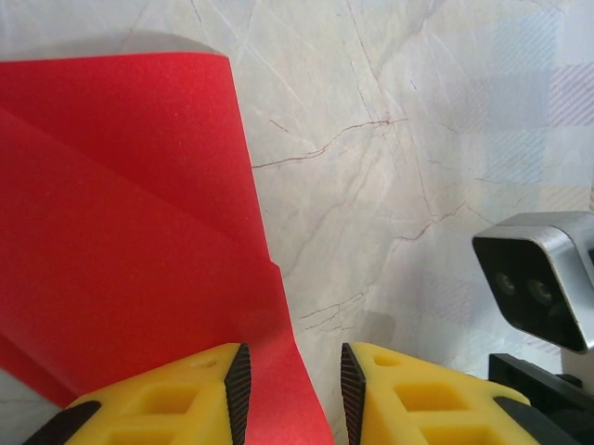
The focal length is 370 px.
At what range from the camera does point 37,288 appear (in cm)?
6.3

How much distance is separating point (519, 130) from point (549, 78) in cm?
7.8

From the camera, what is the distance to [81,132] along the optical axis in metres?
0.064

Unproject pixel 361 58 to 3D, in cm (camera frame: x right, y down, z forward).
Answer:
(2.3, -5.4, 11.8)

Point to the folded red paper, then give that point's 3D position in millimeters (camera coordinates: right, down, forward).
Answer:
(121, 232), at (-33, 2, 71)

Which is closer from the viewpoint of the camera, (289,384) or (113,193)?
(113,193)

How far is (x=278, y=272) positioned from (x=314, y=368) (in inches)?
1.52

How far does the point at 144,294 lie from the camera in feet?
0.248

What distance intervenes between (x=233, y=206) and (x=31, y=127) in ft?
0.137

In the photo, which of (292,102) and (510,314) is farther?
(510,314)

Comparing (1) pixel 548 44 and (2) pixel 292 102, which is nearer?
(2) pixel 292 102

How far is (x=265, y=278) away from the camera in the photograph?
0.098 metres

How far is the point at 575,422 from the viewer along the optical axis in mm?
112

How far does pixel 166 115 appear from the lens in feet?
0.239

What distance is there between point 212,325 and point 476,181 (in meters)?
0.168

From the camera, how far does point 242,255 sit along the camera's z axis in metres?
0.091

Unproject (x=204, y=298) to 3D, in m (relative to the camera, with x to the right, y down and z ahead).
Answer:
(-0.020, 0.017, 0.085)

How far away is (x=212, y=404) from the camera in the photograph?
6.2 cm
